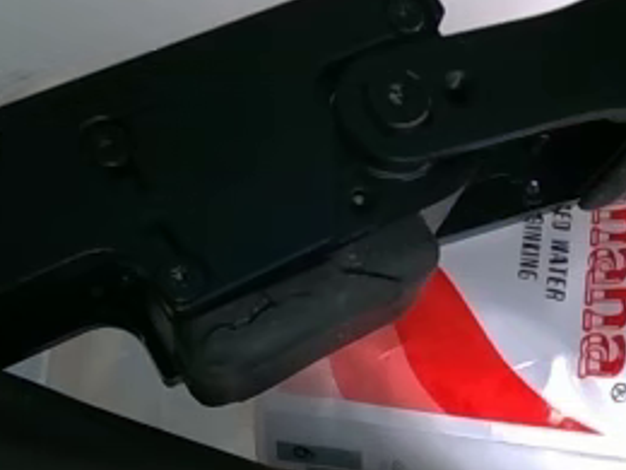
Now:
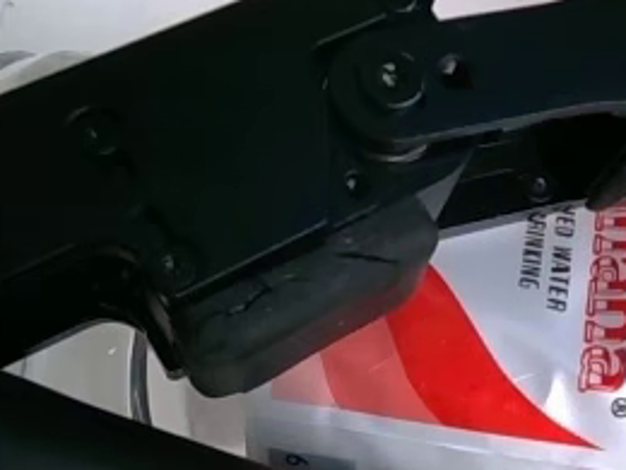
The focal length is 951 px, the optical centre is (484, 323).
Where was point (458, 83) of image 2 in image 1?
on the gripper
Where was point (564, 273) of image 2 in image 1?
moved
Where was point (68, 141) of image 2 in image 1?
on the gripper
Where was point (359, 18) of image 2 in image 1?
on the gripper
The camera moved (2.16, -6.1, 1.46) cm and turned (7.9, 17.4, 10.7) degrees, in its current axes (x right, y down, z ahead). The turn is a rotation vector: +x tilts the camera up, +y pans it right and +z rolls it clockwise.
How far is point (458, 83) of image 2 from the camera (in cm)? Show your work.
In image 1: it moves with the camera, so can't triangulate
Estimated depth ≈ 8.3 cm
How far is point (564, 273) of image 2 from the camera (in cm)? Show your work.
In image 1: it moved, so can't triangulate
Estimated depth ≈ 10.5 cm
